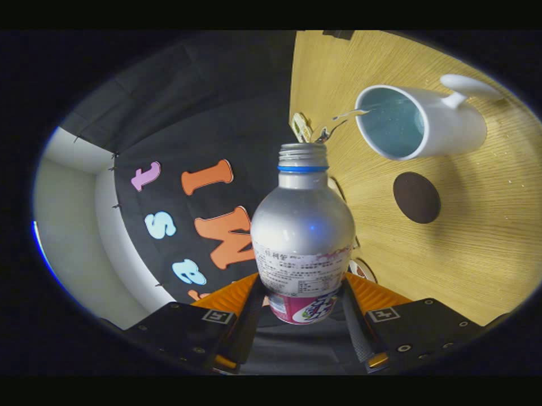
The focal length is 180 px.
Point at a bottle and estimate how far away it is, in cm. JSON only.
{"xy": [302, 223], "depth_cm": 8.6}
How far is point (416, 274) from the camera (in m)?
0.238
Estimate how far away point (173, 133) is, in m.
0.697
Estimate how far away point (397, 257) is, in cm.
29.2
